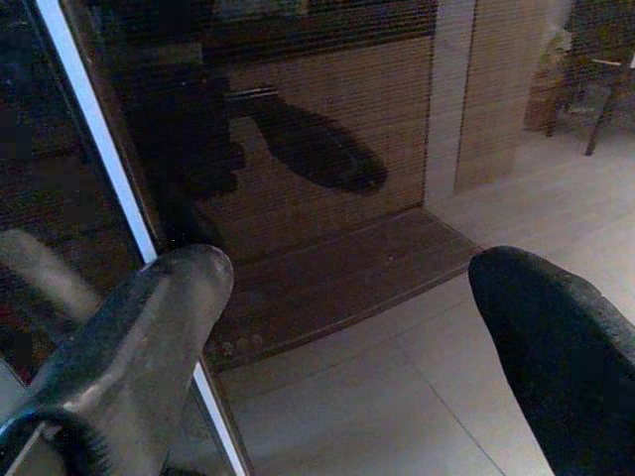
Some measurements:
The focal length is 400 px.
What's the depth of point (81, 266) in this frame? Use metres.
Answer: ~0.104 m
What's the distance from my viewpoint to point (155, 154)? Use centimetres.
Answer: ~9.6 cm
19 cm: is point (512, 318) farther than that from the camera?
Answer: No
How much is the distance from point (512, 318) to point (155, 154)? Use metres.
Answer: ~0.087 m
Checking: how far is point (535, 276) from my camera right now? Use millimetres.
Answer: ~79 mm
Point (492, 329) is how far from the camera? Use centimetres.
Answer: ~9.3 cm
